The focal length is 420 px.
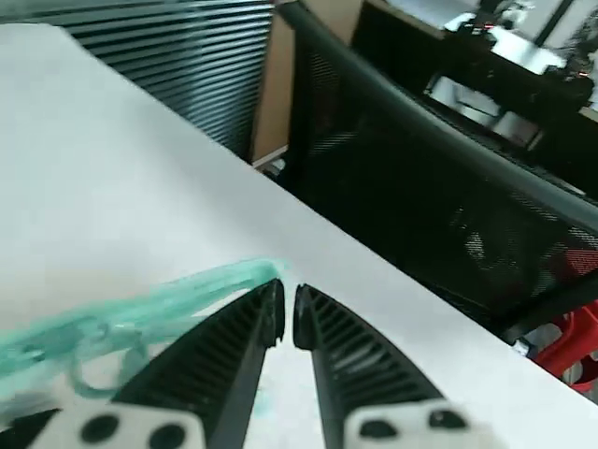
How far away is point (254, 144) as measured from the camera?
1.347 metres

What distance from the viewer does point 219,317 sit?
115 millimetres

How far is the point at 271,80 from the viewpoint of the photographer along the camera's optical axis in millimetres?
1204

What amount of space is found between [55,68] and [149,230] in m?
0.312

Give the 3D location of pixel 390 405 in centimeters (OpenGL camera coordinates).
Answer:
(1.6, -3.6, -8.4)

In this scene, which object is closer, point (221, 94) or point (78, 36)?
point (78, 36)

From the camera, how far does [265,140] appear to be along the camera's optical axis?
136.9cm

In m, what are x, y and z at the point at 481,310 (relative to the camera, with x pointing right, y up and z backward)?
(0.236, -0.116, -0.575)

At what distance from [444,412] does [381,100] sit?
384 mm

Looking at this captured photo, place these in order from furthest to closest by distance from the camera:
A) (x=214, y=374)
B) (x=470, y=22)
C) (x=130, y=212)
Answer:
(x=470, y=22), (x=130, y=212), (x=214, y=374)

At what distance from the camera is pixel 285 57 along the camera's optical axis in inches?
46.63

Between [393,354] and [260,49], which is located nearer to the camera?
[393,354]

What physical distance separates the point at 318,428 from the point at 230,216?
243 millimetres

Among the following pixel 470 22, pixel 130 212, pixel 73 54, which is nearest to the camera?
pixel 130 212

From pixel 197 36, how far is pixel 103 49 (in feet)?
0.807

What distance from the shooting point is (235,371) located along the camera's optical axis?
0.307ft

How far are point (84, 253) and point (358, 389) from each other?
37.4 cm

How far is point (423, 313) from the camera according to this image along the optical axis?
474mm

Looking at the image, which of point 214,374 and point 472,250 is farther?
point 472,250

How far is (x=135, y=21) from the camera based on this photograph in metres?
0.820

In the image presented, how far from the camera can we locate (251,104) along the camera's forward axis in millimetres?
1282

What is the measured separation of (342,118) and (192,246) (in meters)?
0.249

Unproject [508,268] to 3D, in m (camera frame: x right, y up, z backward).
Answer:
(0.241, -0.053, -0.508)
